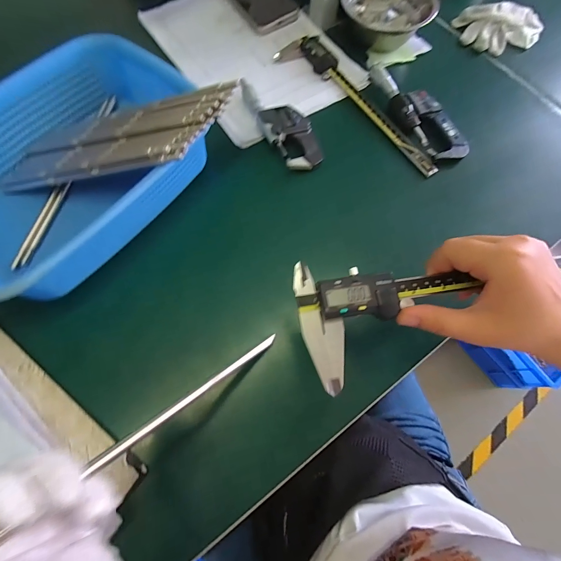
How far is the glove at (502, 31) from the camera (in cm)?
45.1
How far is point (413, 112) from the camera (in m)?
0.38
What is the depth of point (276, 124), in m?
0.38
